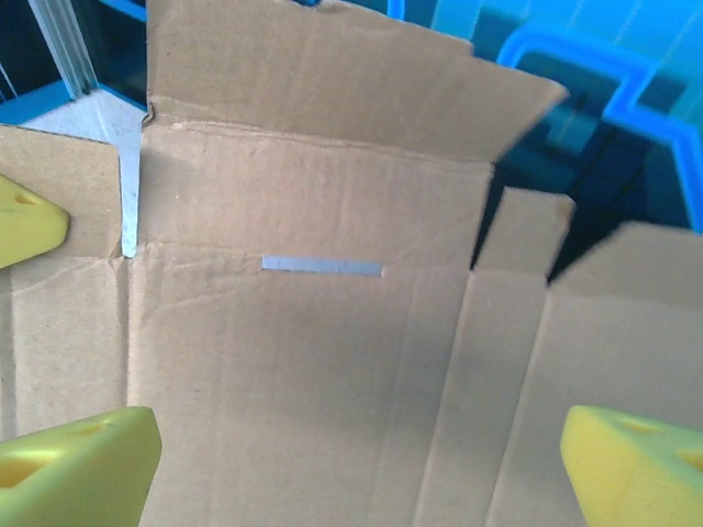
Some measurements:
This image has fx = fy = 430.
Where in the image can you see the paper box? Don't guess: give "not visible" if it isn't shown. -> (308, 361)
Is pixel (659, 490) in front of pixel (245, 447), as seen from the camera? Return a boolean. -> True
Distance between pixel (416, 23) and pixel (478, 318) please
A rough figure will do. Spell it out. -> Thirty-two centimetres.
